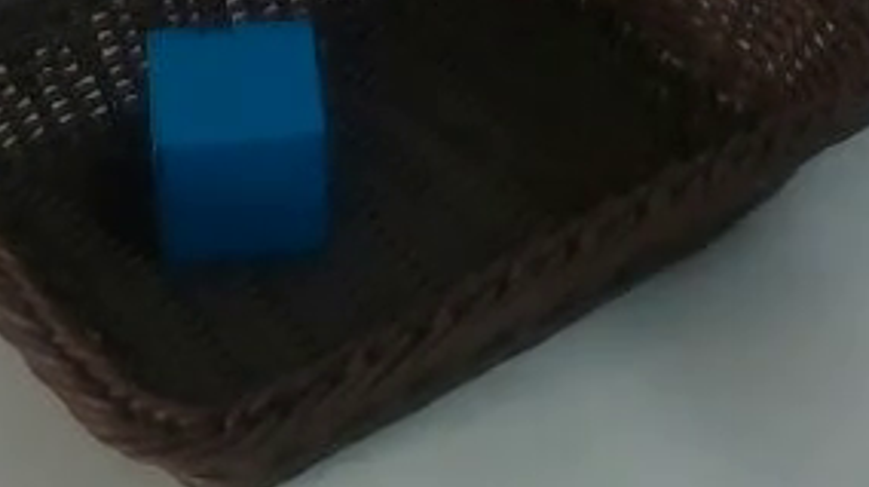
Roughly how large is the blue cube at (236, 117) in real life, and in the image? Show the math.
True size ~ 6.7 cm
Opposite edges: (229, 29), (248, 258)
Apparent size = sqrt((248 - 229)**2 + (258 - 29)**2) = 230 px
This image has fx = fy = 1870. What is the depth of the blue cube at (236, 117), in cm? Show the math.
Distance from the camera = focal length * true size / apparent size = 1870 * 6.7 / 230 = 54.5 cm
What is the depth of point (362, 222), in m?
0.585
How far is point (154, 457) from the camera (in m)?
0.473
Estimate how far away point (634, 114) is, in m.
0.612
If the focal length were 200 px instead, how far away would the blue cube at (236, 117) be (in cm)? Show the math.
Distance from the camera = focal length * true size / apparent size = 200 * 6.7 / 230 = 5.8 cm
